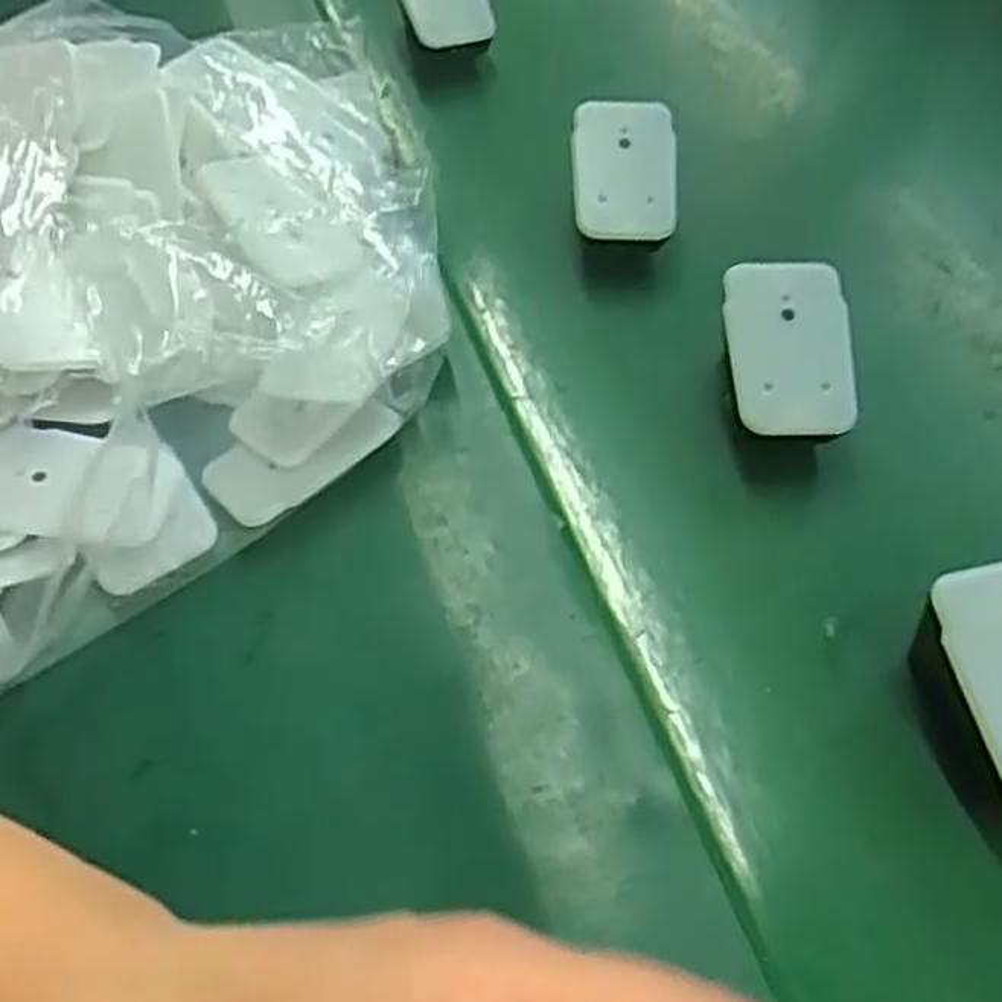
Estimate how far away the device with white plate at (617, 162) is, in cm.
41.9
